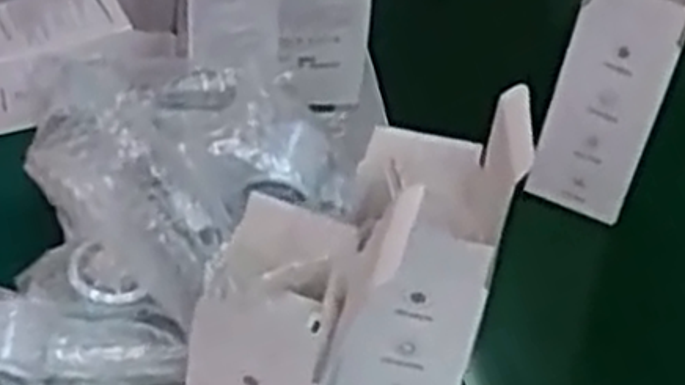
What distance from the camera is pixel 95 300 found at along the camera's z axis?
2.327ft

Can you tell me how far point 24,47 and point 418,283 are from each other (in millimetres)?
404

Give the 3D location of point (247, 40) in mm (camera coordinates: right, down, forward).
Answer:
(-72, -115, 876)

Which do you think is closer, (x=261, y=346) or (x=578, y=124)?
(x=261, y=346)

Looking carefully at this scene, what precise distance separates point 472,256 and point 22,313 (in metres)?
0.279

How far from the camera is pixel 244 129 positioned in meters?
0.759

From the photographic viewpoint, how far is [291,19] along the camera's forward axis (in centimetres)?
89.2

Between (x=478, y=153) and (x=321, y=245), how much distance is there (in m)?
0.121

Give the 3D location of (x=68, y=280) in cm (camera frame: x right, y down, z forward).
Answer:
(-16.9, 5.5, 70.9)

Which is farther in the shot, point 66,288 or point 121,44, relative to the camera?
point 121,44

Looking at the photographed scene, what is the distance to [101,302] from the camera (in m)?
0.711

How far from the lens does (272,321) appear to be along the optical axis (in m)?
0.574

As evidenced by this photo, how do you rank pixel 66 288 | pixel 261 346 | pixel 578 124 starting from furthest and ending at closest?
pixel 578 124 > pixel 66 288 > pixel 261 346

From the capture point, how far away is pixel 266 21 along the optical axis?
0.869 metres

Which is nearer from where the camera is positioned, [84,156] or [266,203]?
[266,203]

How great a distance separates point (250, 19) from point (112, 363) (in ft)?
1.010

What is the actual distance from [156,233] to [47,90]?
0.820 ft

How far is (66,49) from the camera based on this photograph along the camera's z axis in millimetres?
887

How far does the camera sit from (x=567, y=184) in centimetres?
88.2

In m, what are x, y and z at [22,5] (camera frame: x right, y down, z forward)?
(-0.257, -0.150, 0.915)

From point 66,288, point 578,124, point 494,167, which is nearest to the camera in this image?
point 494,167

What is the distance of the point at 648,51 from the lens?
0.794 metres
